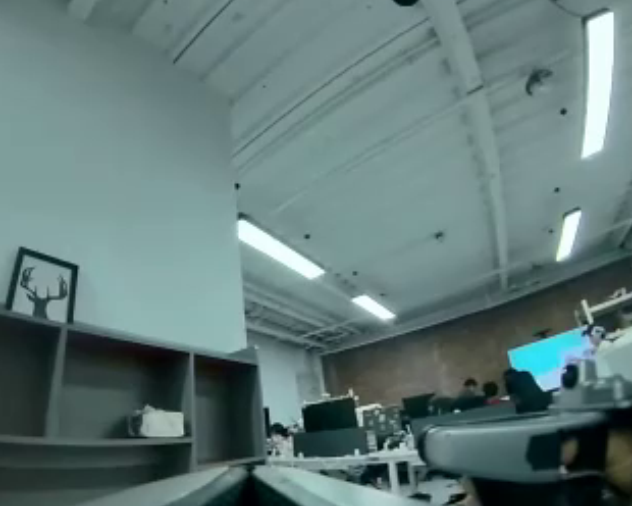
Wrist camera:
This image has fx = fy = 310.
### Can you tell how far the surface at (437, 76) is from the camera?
195.8 cm

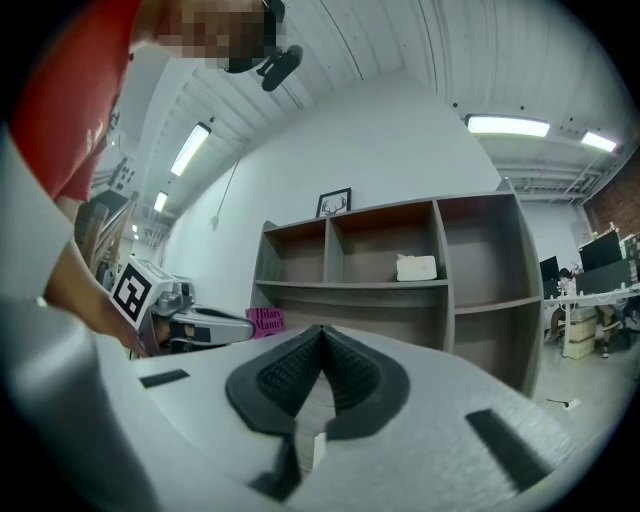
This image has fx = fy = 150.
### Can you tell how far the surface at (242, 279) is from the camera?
83.2 cm

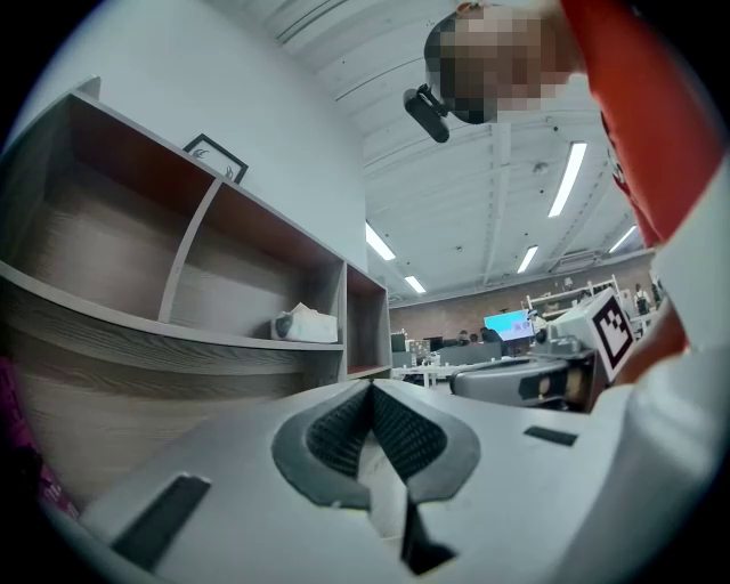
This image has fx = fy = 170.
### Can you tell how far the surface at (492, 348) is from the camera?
188.6 cm

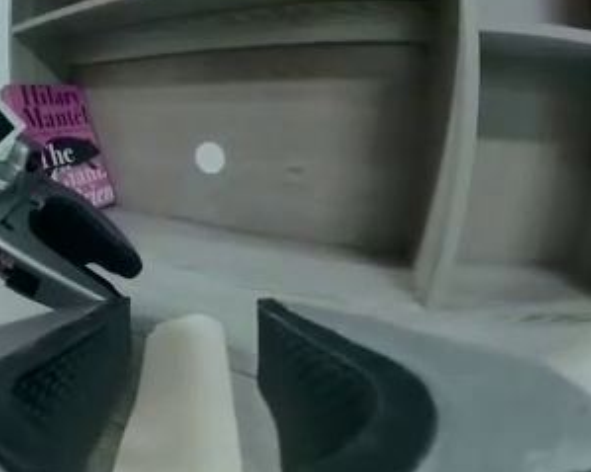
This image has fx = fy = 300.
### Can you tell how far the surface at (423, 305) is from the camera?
34.1 cm

